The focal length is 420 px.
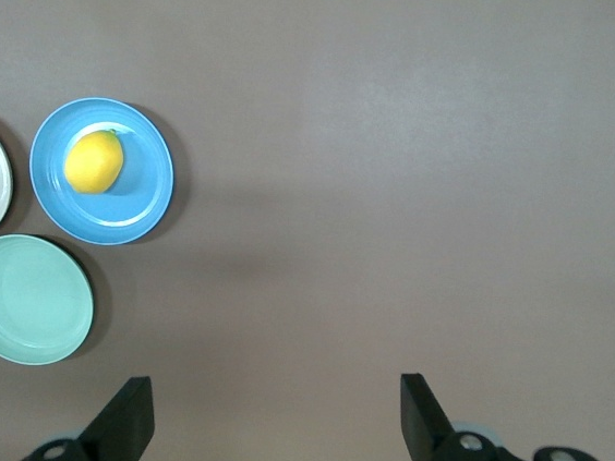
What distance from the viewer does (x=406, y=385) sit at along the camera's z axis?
0.464 ft

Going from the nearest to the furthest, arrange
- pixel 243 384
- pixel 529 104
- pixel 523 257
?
pixel 529 104 < pixel 523 257 < pixel 243 384

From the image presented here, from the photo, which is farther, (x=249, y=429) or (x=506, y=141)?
(x=249, y=429)

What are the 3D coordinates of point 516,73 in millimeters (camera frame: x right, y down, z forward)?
(269, -202, 539)

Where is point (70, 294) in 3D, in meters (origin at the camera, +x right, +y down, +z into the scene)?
(-0.352, 0.096, 0.621)

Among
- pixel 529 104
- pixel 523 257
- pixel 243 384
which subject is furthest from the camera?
pixel 243 384

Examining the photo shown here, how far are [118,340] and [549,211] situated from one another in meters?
0.649

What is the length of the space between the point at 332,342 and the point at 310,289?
8.7 cm

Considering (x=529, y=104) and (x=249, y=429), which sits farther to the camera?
(x=249, y=429)

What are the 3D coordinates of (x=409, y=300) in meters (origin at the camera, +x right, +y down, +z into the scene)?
(0.145, 0.099, 0.601)

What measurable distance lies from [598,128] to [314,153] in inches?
14.60

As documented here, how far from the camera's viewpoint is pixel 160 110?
0.575 metres

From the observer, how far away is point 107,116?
22.42 inches

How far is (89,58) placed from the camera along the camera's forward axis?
569 mm

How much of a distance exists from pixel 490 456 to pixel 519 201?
1.754 feet

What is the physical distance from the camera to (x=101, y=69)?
57.0cm

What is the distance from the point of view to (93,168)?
529mm

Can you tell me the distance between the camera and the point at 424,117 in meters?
0.555

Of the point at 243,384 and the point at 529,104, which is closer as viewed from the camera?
the point at 529,104

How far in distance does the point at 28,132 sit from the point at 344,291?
503mm

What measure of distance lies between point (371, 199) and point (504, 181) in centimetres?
17.9

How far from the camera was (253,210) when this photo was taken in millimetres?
592

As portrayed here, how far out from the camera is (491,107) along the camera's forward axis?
21.57 inches
